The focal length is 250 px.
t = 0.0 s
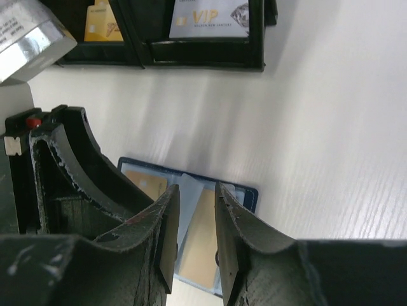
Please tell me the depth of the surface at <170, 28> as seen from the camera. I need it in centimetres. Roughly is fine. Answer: 26
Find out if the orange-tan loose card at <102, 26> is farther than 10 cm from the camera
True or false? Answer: true
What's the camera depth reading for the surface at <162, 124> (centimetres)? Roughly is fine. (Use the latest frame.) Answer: 27
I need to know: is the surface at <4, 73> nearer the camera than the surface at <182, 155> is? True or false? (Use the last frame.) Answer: true
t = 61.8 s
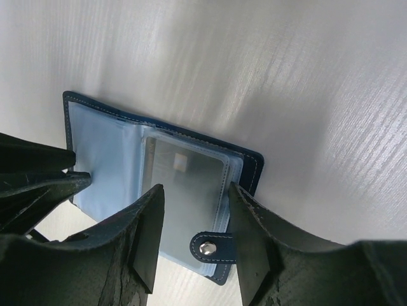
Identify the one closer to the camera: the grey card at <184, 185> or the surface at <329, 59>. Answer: surface at <329, 59>
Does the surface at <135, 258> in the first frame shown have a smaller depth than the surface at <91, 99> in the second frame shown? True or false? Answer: true
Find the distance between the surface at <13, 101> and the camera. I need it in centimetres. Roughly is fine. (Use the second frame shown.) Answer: 22
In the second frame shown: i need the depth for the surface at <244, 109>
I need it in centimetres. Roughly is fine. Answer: 14
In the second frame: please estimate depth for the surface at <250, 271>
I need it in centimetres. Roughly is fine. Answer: 9
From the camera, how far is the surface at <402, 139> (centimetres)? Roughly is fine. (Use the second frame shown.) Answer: 11
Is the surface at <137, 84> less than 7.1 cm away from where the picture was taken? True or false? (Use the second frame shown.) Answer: false
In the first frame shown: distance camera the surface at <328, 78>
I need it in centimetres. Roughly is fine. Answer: 21
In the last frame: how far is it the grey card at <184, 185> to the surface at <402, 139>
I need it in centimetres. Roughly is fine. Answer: 12
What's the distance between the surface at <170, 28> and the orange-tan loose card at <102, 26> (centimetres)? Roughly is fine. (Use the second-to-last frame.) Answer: 10
